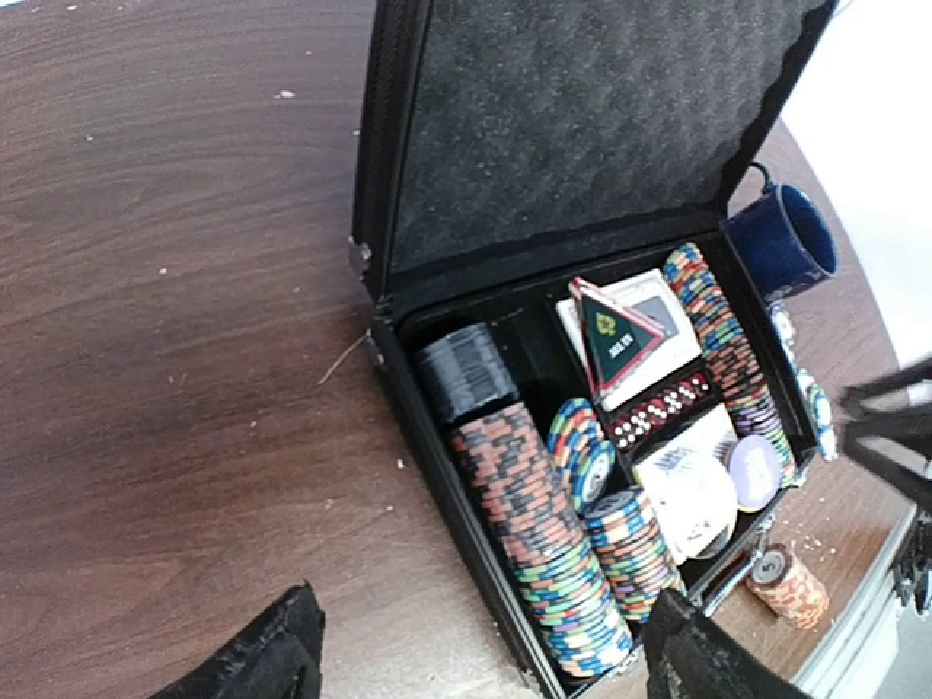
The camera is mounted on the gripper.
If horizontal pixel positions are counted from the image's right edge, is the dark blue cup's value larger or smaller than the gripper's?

smaller

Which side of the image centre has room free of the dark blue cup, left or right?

left

